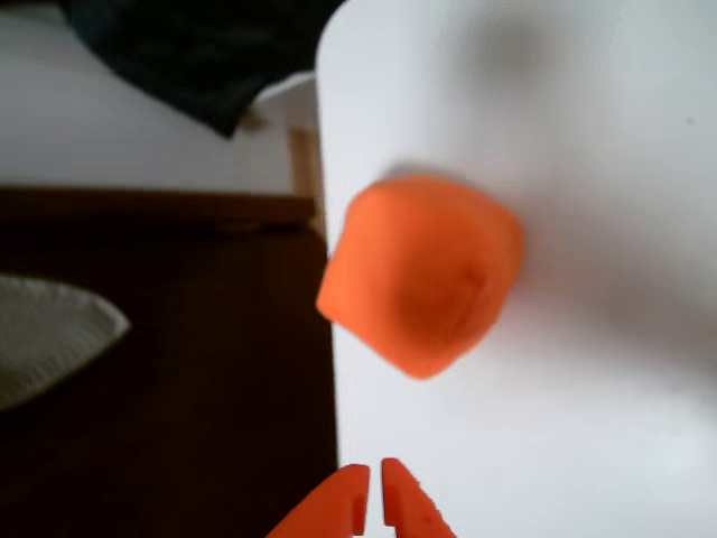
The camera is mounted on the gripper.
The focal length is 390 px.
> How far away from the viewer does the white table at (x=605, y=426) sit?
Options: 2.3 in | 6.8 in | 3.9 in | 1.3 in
6.8 in
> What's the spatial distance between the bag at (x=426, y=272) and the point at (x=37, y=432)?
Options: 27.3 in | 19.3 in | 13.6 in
19.3 in
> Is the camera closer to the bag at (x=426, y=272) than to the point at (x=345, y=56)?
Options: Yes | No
Yes
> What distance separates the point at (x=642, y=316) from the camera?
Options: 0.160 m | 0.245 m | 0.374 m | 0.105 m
0.160 m
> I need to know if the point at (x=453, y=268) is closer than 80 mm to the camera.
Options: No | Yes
No
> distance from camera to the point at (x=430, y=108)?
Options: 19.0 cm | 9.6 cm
19.0 cm
